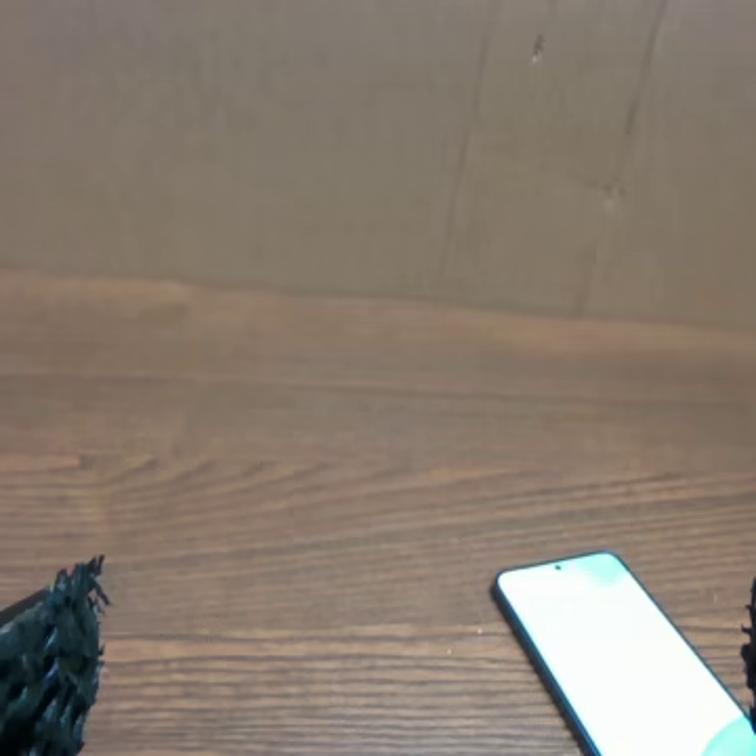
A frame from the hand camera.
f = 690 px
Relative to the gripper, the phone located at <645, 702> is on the right.
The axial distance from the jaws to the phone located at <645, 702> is 12.7 centimetres.
